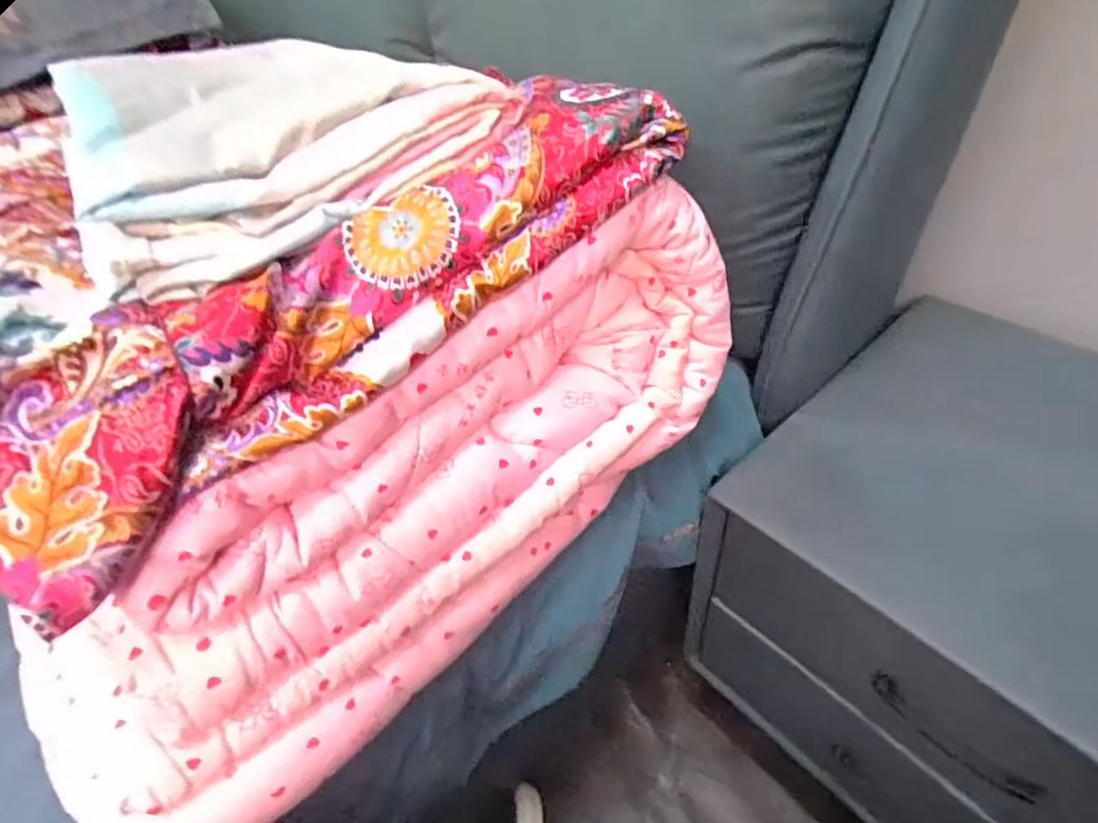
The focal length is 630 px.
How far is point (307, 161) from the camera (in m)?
0.438
